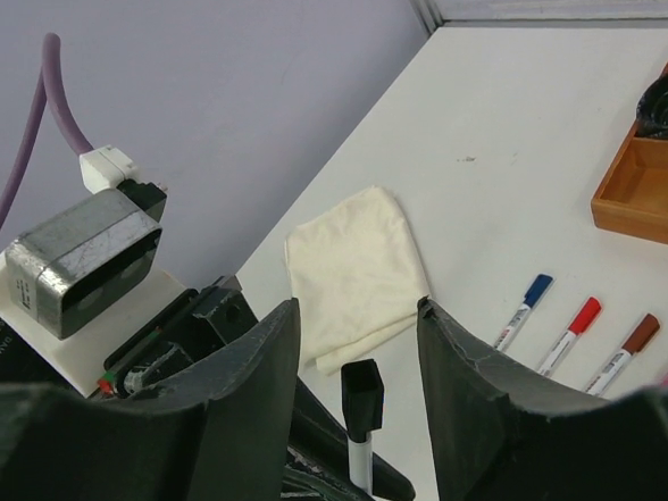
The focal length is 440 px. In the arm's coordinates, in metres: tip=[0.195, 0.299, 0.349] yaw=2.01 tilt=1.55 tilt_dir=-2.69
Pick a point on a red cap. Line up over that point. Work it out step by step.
Red cap: at (582, 322)
Going straight down, the gripper lands at: (555, 477)
Offset right in the picture ≈ 0.060 m
Offset up in the picture ≈ 0.130 m
Picture right, in the arm's axes = (cos(yaw), sin(yaw)) = (cos(2.01), sin(2.01)) = (-0.425, 0.905)
Picture up, in the arm's axes = (-sin(yaw), cos(yaw)) = (-0.905, -0.425)
Move = offset right × picture right + offset up × picture up = 0.060 × (-0.425, 0.905) + 0.130 × (-0.905, -0.425) = (-0.143, -0.001) m
Goal = tip + move = (0.195, 0.299) + (-0.143, -0.001) = (0.052, 0.298) m
Distance to move = √((-0.143)² + (-0.001)²) = 0.143 m
Lined up to begin with (within 0.02 m)? 0.143 ≥ 0.02, so no
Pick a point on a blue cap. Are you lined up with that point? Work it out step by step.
Blue cap: at (543, 281)
Going straight down, the gripper lands at: (555, 477)
Offset right in the picture ≈ 0.037 m, ignoring height (the point only appears left of the landing spot because of the viewpoint)
Offset up in the picture ≈ 0.185 m
Picture right, in the arm's axes = (cos(yaw), sin(yaw)) = (cos(2.01), sin(2.01)) = (-0.425, 0.905)
Picture up, in the arm's axes = (-sin(yaw), cos(yaw)) = (-0.905, -0.425)
Move = offset right × picture right + offset up × picture up = 0.037 × (-0.425, 0.905) + 0.185 × (-0.905, -0.425) = (-0.183, -0.045) m
Goal = tip + move = (0.195, 0.299) + (-0.183, -0.045) = (0.012, 0.254) m
Distance to move = √((-0.183)² + (-0.045)²) = 0.188 m
Lined up (within 0.02 m)? 0.188 ≥ 0.02, so no
